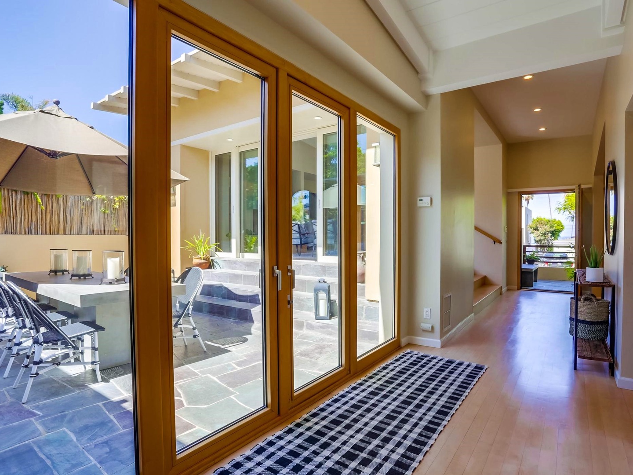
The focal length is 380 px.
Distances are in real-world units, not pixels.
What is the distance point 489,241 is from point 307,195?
19.1 ft

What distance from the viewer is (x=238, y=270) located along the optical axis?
7.34 feet

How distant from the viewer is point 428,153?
392cm

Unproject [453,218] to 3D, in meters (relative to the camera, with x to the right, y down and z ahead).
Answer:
(1.57, -0.22, 4.28)

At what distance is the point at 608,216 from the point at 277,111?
3580mm

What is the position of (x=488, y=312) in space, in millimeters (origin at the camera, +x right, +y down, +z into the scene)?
(2576, 1123, 5606)

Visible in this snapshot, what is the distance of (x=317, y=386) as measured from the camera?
2.72m

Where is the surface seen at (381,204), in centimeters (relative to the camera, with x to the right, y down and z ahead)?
(66, -33, 381)

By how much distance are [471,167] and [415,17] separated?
237 centimetres

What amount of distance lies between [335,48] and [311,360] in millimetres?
2192

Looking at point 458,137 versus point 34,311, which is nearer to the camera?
point 34,311

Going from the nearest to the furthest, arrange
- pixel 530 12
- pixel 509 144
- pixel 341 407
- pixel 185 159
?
pixel 185 159, pixel 341 407, pixel 530 12, pixel 509 144

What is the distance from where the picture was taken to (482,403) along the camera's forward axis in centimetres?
264

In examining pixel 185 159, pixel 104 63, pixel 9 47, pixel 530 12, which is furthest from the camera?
pixel 530 12

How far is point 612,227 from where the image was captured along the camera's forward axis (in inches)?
137

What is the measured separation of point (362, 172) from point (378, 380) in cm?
179

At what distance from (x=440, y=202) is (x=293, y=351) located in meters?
2.27

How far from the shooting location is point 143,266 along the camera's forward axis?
1.63 metres

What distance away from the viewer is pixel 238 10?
203cm

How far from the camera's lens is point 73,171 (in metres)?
1.57

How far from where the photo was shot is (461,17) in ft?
10.4

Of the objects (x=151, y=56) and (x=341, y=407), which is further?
(x=341, y=407)

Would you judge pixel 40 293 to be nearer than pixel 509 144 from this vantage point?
Yes
